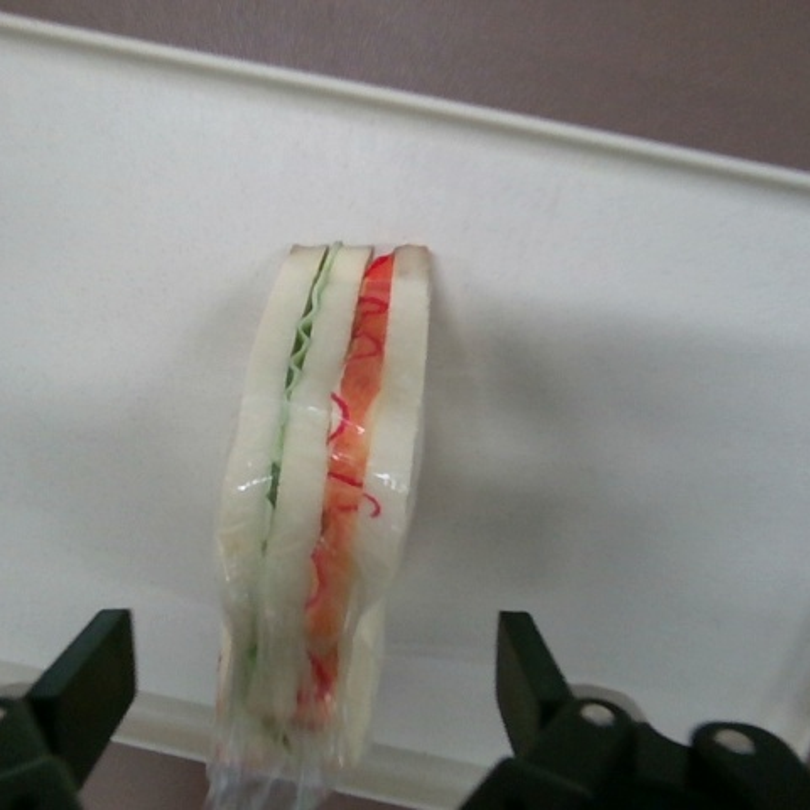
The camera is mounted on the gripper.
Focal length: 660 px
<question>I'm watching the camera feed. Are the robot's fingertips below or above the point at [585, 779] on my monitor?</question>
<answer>The robot's fingertips appear above the point at [585, 779] in the frame.</answer>
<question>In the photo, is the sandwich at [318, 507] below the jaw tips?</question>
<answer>No.</answer>
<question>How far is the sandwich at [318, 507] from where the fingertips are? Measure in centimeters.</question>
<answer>Around 3.4 cm, I'd say.</answer>
